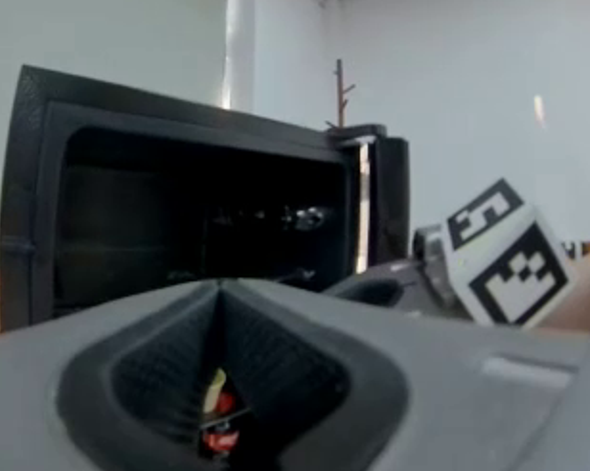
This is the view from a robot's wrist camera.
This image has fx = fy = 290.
Is the separation between the fridge at pixel <158, 211> and the camera under 3.3 ft? Return a boolean.
True
